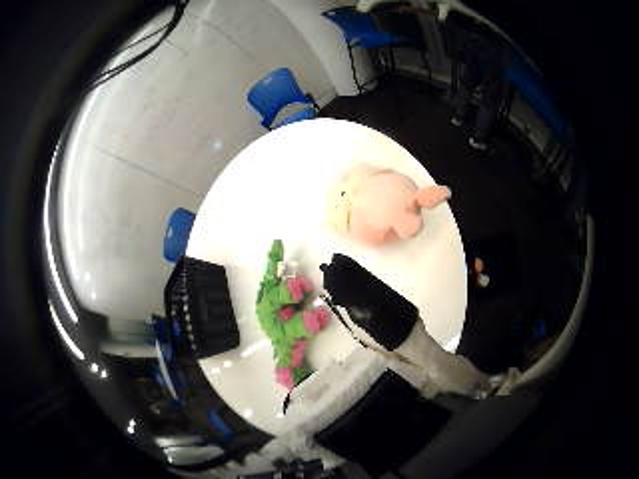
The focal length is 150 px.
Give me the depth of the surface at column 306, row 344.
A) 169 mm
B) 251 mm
B) 251 mm
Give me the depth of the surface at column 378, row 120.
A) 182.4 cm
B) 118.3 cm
B) 118.3 cm
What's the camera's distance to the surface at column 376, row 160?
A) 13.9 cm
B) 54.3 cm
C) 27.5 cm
C) 27.5 cm
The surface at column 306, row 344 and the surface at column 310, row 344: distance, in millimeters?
9 mm
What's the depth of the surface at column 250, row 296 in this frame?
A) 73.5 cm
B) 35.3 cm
B) 35.3 cm
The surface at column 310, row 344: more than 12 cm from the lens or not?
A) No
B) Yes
B) Yes
